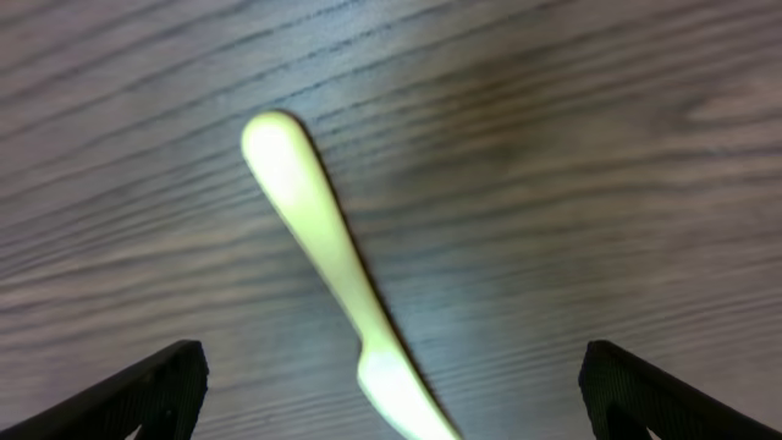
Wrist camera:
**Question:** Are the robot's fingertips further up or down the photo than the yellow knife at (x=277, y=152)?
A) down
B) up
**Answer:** A

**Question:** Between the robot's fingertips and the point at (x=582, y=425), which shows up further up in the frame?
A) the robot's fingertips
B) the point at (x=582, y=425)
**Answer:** A

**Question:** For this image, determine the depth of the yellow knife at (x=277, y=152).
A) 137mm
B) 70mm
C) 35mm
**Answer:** A

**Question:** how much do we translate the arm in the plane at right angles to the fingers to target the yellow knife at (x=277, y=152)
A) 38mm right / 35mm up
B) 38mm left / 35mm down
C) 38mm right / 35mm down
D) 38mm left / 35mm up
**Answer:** D

